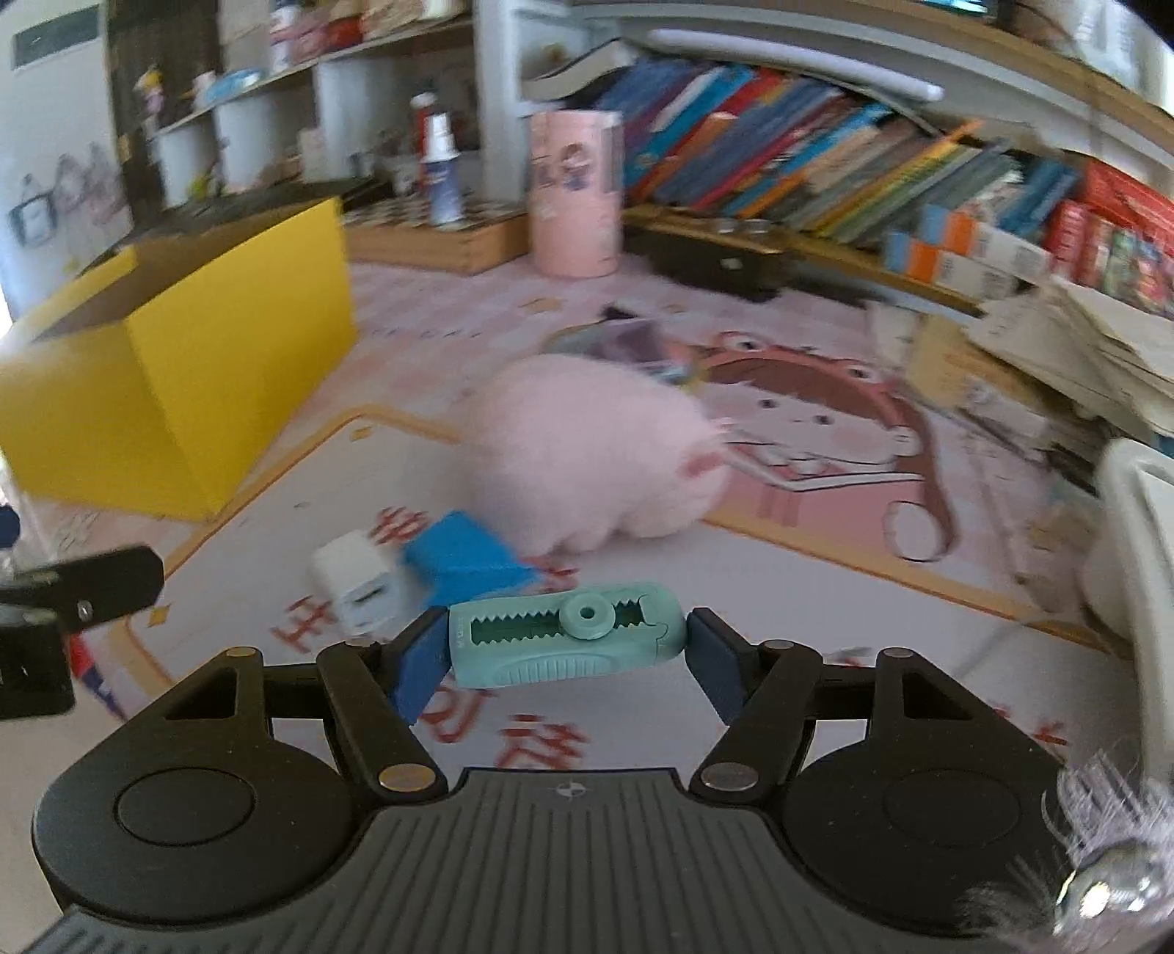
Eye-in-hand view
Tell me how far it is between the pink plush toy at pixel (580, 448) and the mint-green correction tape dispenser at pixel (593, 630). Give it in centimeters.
The real-world distance between the pink plush toy at pixel (580, 448) and the mint-green correction tape dispenser at pixel (593, 630) is approximately 7.8 centimeters.
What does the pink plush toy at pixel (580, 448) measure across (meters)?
The true width of the pink plush toy at pixel (580, 448) is 0.097 meters.
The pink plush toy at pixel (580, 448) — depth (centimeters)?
The z-distance from the camera to the pink plush toy at pixel (580, 448) is 19.2 centimeters.
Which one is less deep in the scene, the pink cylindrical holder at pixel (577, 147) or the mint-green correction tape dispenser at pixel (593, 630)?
Of the pink cylindrical holder at pixel (577, 147) and the mint-green correction tape dispenser at pixel (593, 630), the lower depth value goes to the mint-green correction tape dispenser.
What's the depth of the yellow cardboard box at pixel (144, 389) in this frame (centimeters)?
The yellow cardboard box at pixel (144, 389) sits 19.1 centimeters from the camera.
